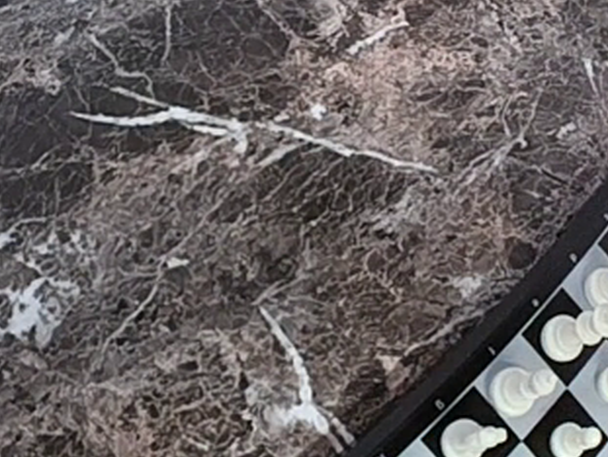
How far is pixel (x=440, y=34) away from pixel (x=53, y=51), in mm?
203
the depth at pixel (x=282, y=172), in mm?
301
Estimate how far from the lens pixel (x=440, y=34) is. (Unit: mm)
349
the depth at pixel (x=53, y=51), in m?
0.303
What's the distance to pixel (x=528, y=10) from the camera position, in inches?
14.6
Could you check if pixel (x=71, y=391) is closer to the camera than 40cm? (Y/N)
Y
